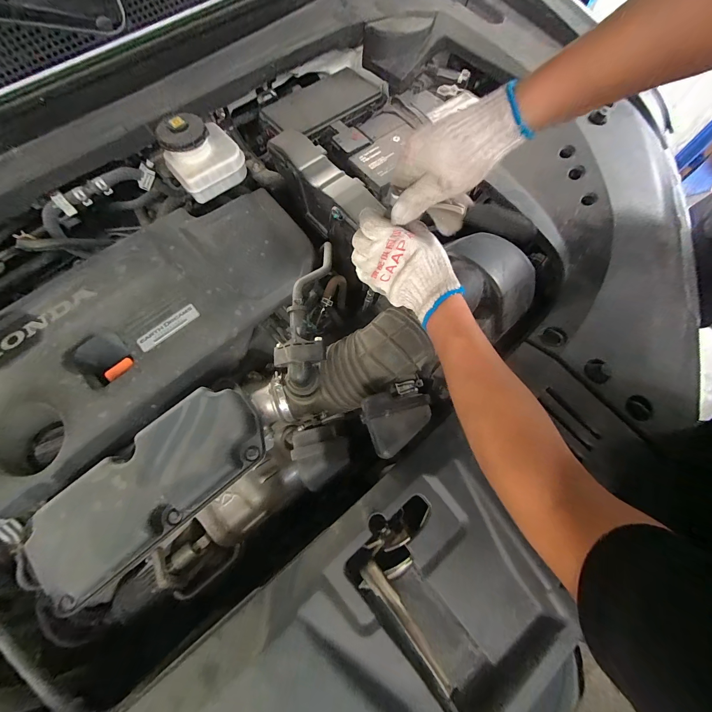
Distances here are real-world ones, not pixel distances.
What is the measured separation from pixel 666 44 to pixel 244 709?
25.27 inches

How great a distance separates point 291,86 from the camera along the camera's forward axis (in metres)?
0.639

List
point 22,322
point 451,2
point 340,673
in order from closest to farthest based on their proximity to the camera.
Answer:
point 340,673 → point 22,322 → point 451,2

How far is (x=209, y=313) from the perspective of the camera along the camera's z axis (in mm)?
435

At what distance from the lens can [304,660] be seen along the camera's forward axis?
295 mm

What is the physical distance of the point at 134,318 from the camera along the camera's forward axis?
433 millimetres

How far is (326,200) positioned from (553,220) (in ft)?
1.124

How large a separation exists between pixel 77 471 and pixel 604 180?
0.858 m

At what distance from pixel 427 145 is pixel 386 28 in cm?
49.5

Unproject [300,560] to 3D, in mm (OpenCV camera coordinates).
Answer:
(-63, 232, 341)

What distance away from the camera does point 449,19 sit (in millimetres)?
546

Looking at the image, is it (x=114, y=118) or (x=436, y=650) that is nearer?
(x=436, y=650)

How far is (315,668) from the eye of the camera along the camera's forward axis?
29.4 centimetres

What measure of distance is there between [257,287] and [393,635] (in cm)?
45.8

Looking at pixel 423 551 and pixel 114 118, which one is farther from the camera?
pixel 114 118

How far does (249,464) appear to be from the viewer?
398 mm

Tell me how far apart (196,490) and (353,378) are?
234 mm

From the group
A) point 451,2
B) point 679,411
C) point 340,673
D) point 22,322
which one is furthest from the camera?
point 451,2

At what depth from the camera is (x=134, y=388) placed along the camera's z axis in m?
0.407

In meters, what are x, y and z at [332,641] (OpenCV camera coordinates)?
(-0.024, 0.294, 0.310)

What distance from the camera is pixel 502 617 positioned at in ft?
1.070

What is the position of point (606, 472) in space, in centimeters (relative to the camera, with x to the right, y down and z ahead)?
(29.0, 13.5, 34.8)
